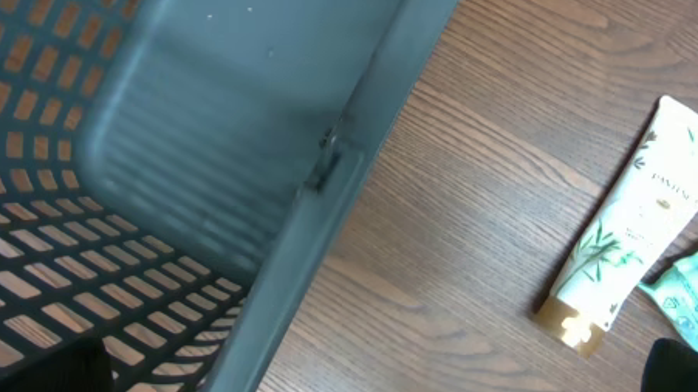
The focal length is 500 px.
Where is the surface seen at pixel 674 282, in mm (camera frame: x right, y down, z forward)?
(251, 67, 376)

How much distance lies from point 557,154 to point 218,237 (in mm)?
303

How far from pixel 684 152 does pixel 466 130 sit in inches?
6.70

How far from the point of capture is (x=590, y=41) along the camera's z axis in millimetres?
410

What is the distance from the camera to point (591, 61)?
41.0cm

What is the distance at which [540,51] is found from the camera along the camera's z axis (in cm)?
41.7

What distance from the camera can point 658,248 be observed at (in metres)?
0.375

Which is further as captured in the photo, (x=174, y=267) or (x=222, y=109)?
(x=222, y=109)

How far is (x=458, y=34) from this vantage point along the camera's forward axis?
0.428 meters

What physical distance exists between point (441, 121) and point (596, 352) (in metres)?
0.230

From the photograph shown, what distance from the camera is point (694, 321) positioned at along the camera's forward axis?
1.211 ft

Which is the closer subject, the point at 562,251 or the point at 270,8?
the point at 562,251

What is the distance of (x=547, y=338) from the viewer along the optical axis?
0.412 m

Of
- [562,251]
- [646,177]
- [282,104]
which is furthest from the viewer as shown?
[282,104]

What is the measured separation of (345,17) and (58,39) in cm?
23.0

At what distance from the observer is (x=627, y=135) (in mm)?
404

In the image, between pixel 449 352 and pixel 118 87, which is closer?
pixel 449 352

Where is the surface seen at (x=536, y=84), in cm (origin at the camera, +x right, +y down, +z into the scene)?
(15.8, -9.4, 41.7)

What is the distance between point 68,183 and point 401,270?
30.3 centimetres

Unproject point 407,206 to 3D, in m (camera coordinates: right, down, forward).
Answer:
(0.051, 0.009, 0.432)

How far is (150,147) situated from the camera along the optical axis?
468 mm

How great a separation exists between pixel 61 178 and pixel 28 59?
0.112 m

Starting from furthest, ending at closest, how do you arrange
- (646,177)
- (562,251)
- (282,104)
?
(282,104), (562,251), (646,177)
